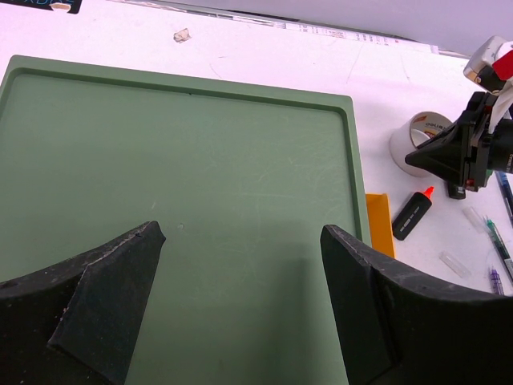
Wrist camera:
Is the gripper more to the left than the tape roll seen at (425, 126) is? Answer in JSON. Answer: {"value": true}
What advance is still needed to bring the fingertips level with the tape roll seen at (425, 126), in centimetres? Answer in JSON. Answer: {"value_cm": 29.3}
